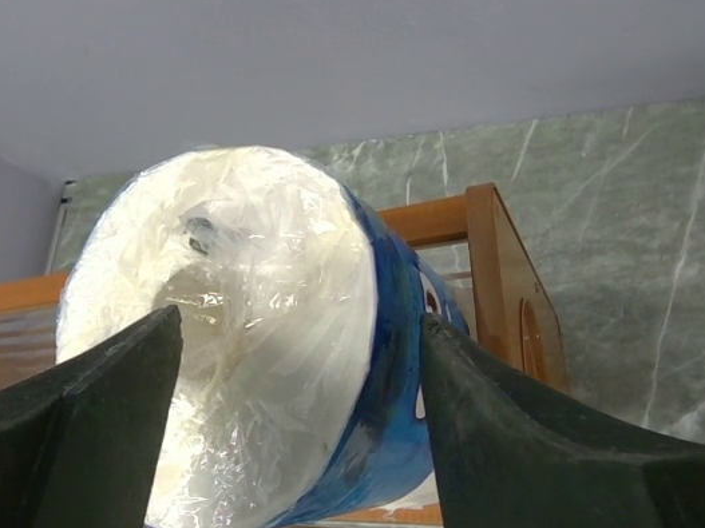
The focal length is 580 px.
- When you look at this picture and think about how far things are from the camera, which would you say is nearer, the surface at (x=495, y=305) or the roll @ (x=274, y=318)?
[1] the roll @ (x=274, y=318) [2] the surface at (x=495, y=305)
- [1] the roll @ (x=274, y=318)
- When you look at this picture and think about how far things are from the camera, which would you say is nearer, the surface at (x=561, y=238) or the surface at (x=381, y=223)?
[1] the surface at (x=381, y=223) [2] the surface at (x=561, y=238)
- [1] the surface at (x=381, y=223)
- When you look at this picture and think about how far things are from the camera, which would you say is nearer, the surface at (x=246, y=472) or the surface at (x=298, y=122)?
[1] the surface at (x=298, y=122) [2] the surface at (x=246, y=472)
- [2] the surface at (x=246, y=472)
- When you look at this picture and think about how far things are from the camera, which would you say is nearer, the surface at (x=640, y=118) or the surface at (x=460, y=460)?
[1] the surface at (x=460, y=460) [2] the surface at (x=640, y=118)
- [1] the surface at (x=460, y=460)
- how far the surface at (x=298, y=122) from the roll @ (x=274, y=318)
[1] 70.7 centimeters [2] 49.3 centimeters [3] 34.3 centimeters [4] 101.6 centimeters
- [2] 49.3 centimeters
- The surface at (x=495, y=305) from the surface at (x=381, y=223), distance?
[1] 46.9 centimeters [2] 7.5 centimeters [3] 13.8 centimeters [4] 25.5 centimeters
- [2] 7.5 centimeters
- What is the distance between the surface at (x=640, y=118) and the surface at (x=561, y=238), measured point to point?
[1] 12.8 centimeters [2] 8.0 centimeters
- [1] 12.8 centimeters
